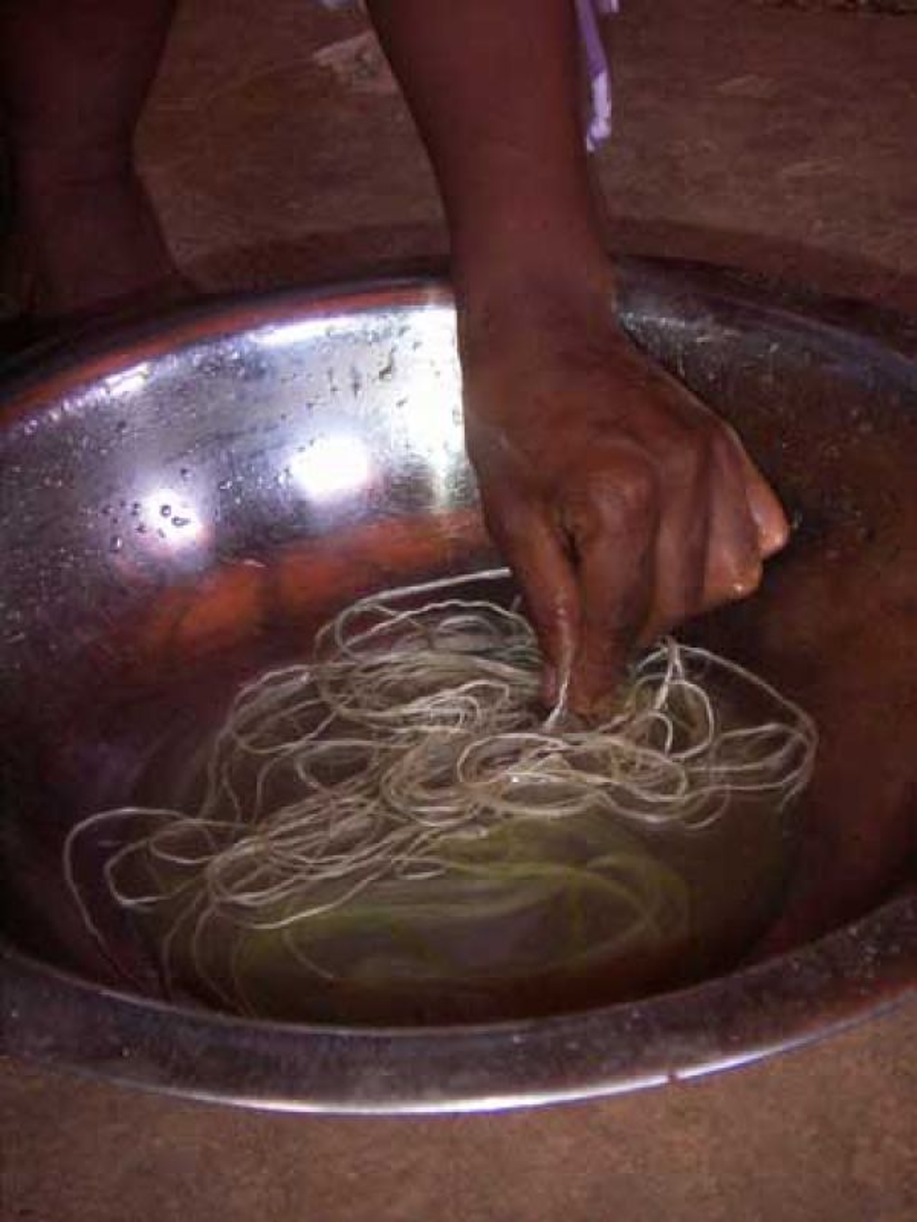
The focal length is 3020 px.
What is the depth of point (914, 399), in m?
1.200
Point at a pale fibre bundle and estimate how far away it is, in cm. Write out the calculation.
Position in the image: (437, 766)
Opposite edges: (71, 833), (792, 704)
Size in pixels = sqrt((792 - 71)^2 + (833 - 704)^2) = 732 px
Actual size: about 29.0 cm
Distance from the camera = focal length * actual size / size in pixels = 3020 * 29.0 / 732 = 119.6 cm
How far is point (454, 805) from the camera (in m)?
1.177
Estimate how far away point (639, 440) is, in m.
1.087
